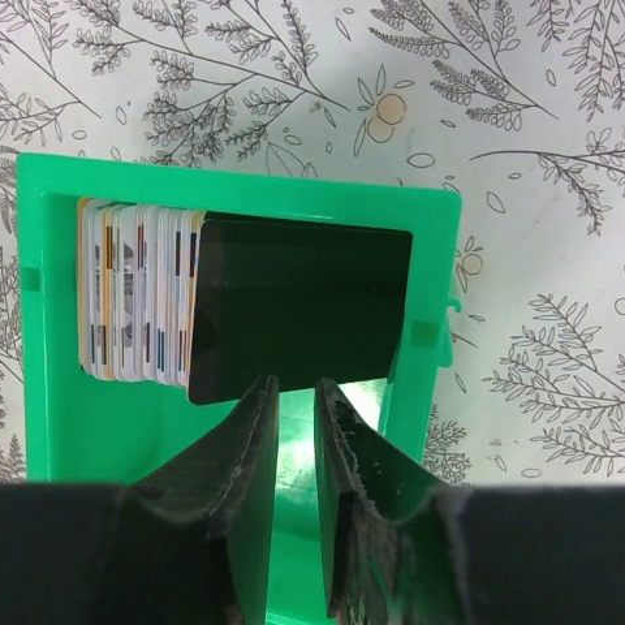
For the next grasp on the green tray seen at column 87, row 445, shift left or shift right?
Left
